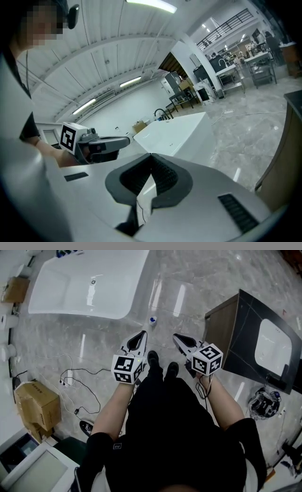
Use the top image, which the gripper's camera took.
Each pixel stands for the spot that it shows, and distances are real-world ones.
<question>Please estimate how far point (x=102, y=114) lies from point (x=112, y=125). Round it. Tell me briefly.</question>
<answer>Close to 0.9m.</answer>
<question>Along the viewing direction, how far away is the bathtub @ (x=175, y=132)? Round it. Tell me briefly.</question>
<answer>Estimated at 0.8m.</answer>
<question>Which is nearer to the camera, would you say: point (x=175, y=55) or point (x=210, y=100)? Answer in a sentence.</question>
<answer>Point (x=210, y=100) is the nearer one.</answer>
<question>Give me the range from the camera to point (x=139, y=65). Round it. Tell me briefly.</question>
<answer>Roughly 3.0m.</answer>
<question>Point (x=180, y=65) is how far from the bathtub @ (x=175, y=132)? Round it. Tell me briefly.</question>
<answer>About 4.7m.</answer>
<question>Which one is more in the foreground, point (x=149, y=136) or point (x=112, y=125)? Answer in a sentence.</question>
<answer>Point (x=149, y=136) is nearer the lens.</answer>
